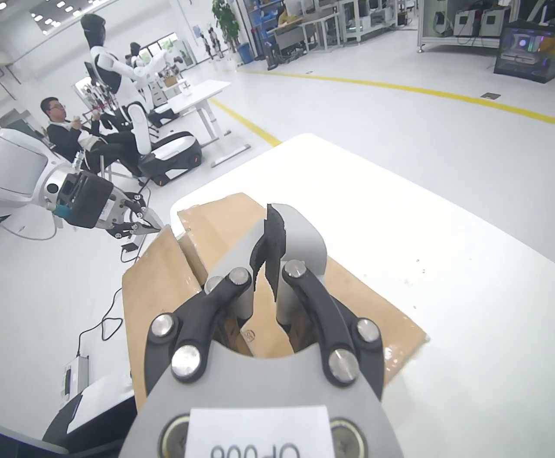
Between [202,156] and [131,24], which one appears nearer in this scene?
[202,156]

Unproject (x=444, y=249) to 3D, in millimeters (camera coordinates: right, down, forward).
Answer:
(300, 47, 336)

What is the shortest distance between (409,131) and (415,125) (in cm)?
9.1

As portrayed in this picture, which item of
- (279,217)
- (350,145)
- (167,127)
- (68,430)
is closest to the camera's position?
(279,217)

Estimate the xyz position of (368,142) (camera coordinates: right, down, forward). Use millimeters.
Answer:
(801, -639, 1634)

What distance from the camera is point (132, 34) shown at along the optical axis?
450.1cm

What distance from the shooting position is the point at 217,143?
2.485m

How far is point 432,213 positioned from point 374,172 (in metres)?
0.175

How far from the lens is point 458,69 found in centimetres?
197.5

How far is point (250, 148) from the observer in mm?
2144

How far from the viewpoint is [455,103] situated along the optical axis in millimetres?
1618

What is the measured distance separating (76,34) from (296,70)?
191.61 inches

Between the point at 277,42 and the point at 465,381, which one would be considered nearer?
the point at 465,381

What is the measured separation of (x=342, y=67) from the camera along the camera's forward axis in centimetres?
303.0

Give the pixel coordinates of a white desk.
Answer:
[195,92]

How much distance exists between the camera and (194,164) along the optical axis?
86.07 inches

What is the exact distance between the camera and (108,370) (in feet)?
3.386

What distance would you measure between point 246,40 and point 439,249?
630.4 centimetres
